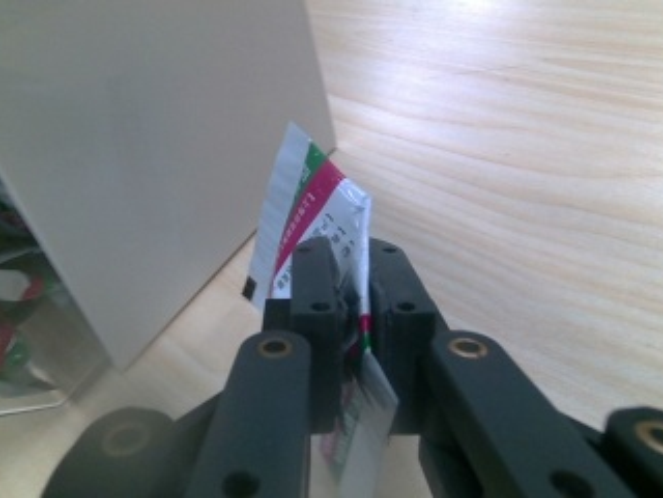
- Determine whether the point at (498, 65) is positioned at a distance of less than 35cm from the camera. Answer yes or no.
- yes
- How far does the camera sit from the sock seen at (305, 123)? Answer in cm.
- not in the image
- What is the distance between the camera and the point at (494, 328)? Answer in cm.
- about 14.0cm
